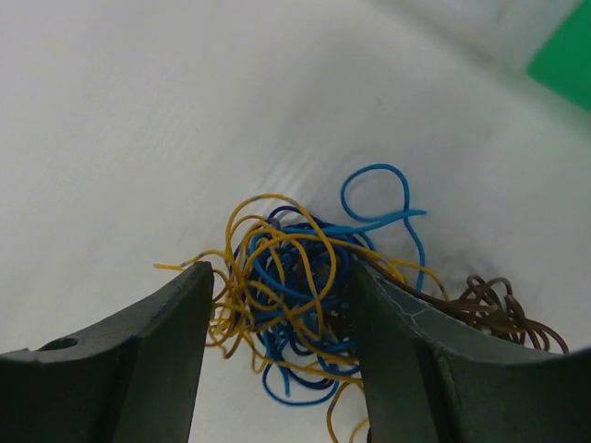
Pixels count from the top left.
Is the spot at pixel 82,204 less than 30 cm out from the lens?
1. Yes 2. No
1

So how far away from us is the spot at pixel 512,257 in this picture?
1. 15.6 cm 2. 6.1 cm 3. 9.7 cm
1

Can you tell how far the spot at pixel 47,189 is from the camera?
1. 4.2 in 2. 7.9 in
2

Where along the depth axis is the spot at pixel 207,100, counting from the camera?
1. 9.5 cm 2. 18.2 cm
2

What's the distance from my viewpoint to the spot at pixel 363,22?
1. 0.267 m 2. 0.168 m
2

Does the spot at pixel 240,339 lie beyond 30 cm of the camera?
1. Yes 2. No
2

